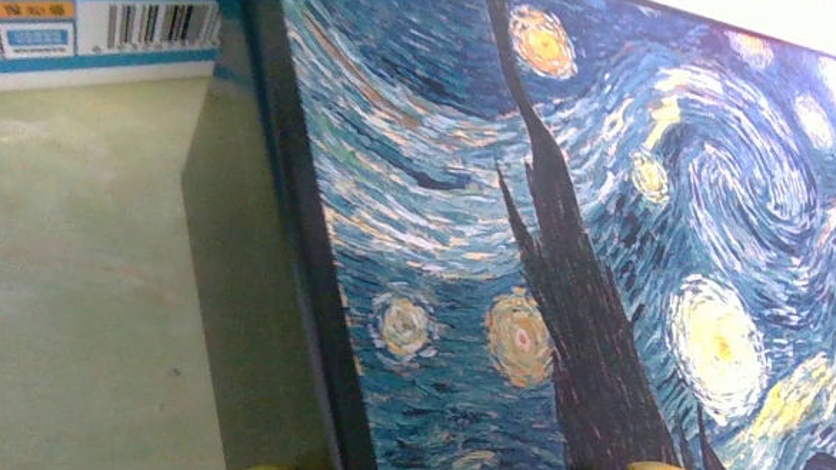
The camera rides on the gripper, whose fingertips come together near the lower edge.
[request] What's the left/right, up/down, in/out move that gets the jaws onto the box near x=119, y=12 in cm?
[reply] 7.2 cm to the left, 6.5 cm up and 5.9 cm forward, relative to the hand.
